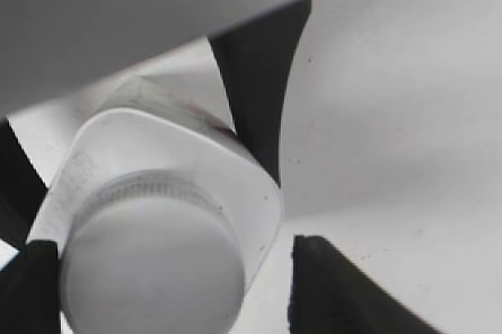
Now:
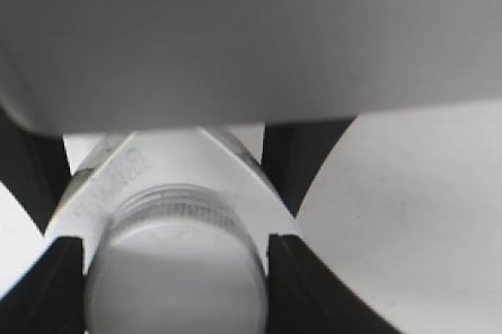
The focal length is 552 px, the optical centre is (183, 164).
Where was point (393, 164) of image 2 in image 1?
[379, 89]
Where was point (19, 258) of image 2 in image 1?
hidden
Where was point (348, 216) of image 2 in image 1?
[349, 155]
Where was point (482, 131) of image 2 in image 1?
[461, 28]
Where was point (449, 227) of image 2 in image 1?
[457, 136]
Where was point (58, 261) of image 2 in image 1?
on the gripper
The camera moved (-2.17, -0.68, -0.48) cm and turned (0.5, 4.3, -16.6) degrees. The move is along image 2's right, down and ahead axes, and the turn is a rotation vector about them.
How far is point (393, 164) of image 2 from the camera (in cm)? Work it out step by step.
Match in image 1: (379, 89)
Lens distortion: small
With the camera's turn undone = (379, 89) rotated by (-0.5, -4.3, 16.6) degrees = (346, 147)
Shift in x = 346 - 393 = -47 px
Pixels from centre = 346 - 183 = 163 px
Depth = (focal length × move right - pixels from centre × move ahead) / shift = (552 × (-2.17) - 163 × (-0.48)) / (-47) = (-1197.84 - (-78.24)) / (-47) = -1119.6 / (-47) = 23.8 cm
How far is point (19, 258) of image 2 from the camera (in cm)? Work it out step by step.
Match in image 1: hidden, so can't triangulate
Depth by eye ≈ 24.1 cm
